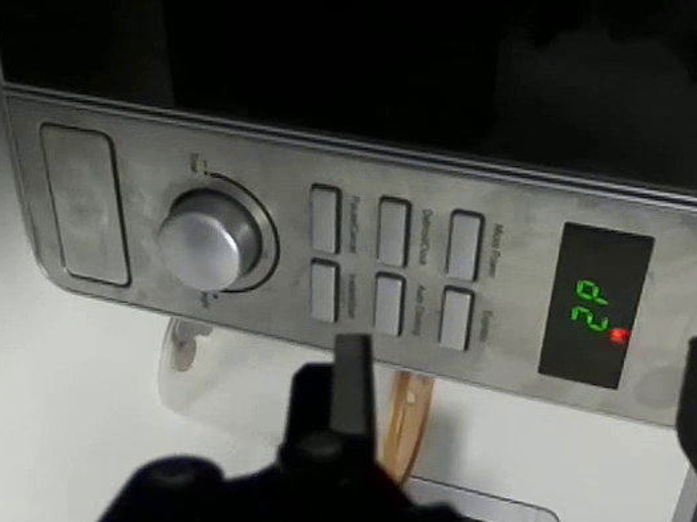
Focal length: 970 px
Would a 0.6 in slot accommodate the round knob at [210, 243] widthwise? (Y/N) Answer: N
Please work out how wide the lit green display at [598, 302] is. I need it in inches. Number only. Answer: 0.9
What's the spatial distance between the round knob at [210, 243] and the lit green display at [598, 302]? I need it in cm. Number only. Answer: 12.0
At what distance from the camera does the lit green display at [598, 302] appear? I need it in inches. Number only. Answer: 10.9
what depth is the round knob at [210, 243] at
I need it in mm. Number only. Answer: 307
